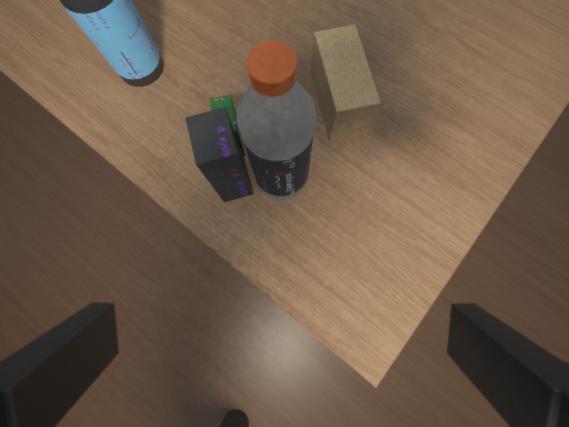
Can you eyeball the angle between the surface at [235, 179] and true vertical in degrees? 0
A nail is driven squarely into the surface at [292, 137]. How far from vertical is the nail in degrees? 64
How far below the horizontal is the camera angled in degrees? 76
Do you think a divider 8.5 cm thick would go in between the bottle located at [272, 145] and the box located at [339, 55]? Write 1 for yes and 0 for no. 0
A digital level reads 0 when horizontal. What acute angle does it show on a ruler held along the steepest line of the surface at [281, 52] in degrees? 0
